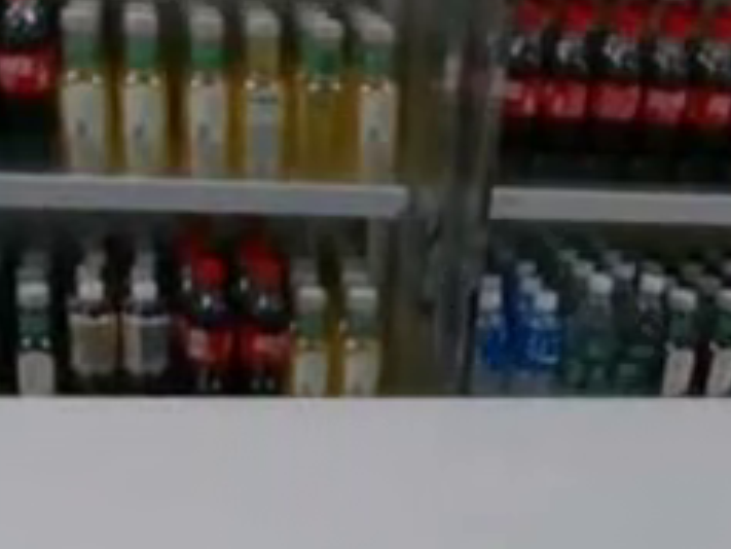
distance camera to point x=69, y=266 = 144 cm
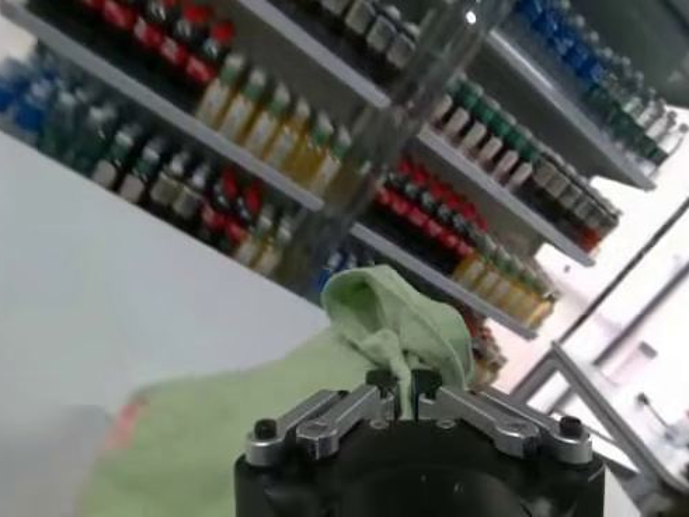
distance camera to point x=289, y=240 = 145 cm
